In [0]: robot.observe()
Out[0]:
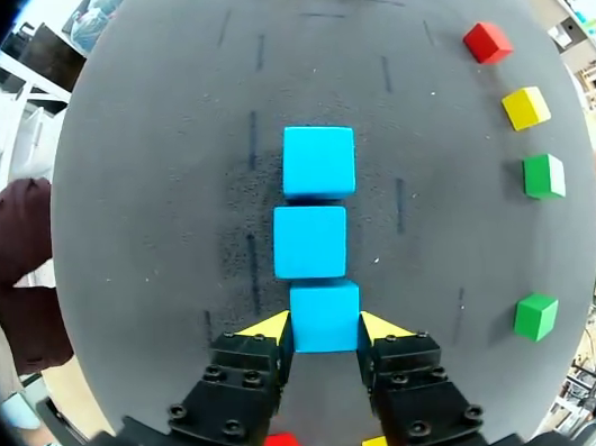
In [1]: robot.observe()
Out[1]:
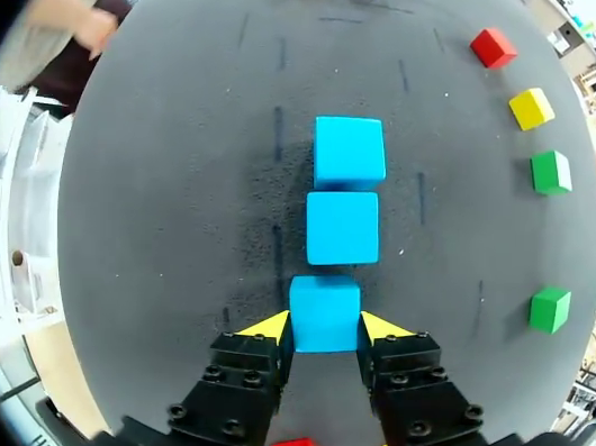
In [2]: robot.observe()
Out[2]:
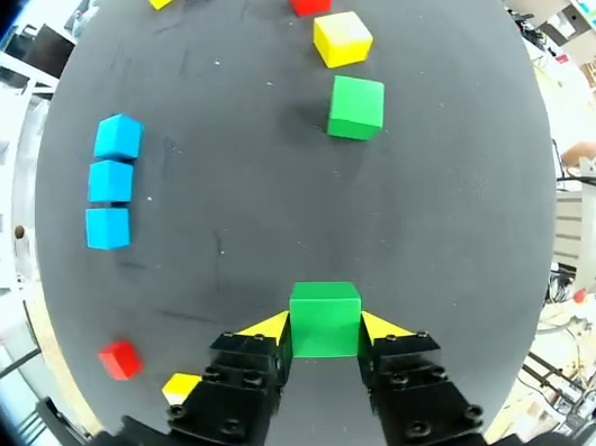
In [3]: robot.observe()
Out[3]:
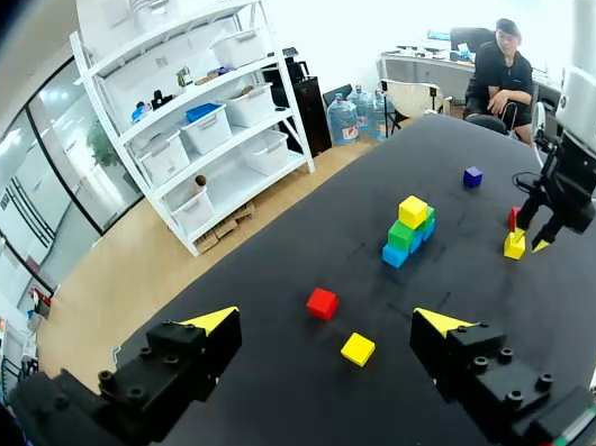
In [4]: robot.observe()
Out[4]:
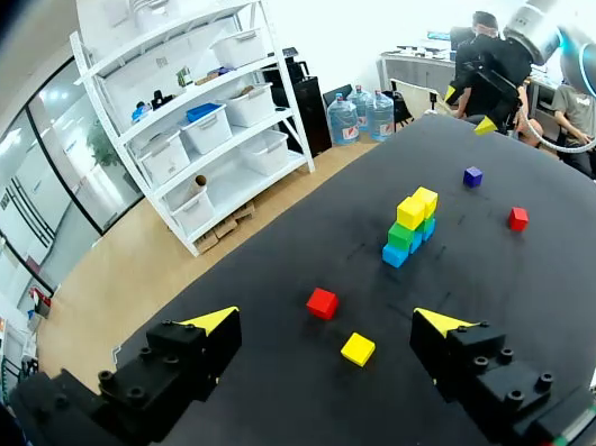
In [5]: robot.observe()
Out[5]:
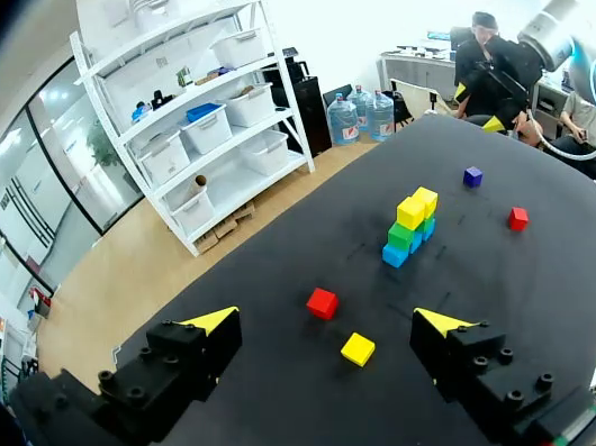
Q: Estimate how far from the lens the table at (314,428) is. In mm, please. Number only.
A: 208
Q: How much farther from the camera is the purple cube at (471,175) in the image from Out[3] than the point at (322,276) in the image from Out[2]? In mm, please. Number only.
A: 227
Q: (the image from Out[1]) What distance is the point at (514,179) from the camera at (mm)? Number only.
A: 123
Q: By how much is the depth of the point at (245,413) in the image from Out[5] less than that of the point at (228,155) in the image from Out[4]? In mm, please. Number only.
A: 1612
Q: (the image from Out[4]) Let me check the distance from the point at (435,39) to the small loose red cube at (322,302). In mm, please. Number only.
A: 3004
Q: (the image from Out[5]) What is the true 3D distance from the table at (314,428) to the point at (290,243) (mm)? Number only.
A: 312
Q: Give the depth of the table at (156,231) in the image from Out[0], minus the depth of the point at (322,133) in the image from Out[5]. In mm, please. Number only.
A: -1812
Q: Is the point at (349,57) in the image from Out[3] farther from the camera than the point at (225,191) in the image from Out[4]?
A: Yes
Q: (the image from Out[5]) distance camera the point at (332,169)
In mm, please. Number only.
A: 1850
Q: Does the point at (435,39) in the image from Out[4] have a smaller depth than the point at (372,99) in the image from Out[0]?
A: No
